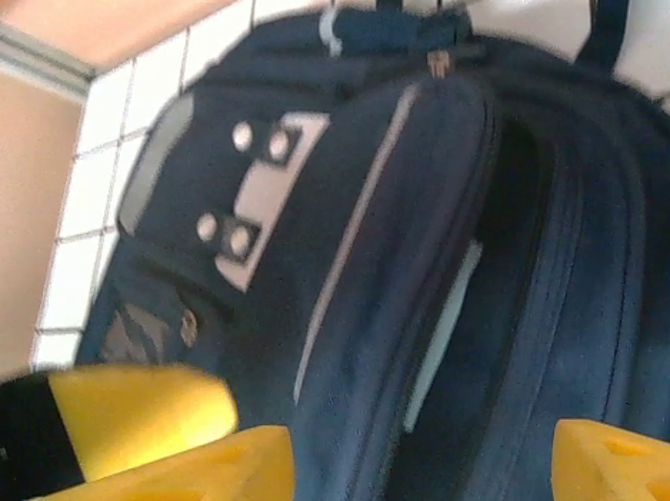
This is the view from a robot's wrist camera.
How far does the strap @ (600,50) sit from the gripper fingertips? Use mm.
257 millimetres

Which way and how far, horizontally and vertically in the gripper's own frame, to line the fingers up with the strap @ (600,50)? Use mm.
right: 96 millimetres, up: 33 millimetres

